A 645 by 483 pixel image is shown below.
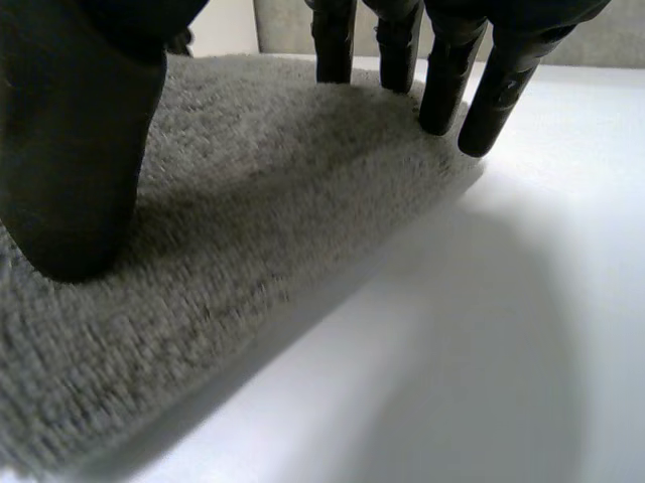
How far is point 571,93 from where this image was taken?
395mm

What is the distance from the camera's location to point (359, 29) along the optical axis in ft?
2.346

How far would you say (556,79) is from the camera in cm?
45.4

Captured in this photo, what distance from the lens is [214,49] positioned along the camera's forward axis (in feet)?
2.569
